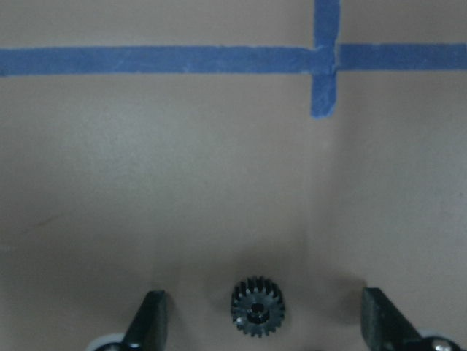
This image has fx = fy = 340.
I'm curious how wide the small dark toothed bearing gear is. Roughly is fine. Reply in plain English. For the small dark toothed bearing gear, the width is 2 centimeters.
Give me the depth of the small dark toothed bearing gear. Roughly is fine. Reply in plain English. The camera sees the small dark toothed bearing gear at a depth of 14 centimeters.
